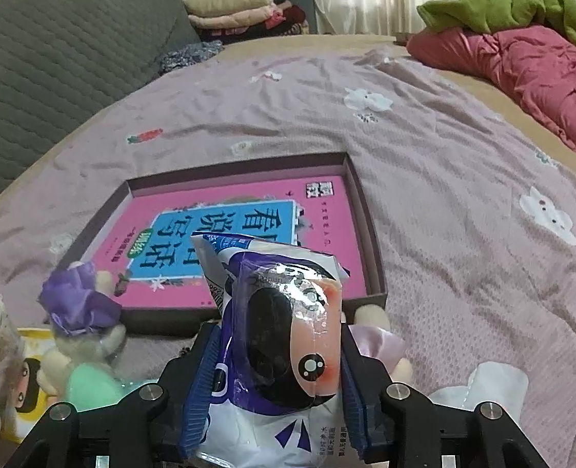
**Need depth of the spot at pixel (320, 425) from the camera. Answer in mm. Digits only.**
92

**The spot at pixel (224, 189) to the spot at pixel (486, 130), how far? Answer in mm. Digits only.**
436

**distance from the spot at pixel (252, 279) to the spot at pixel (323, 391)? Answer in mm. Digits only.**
46

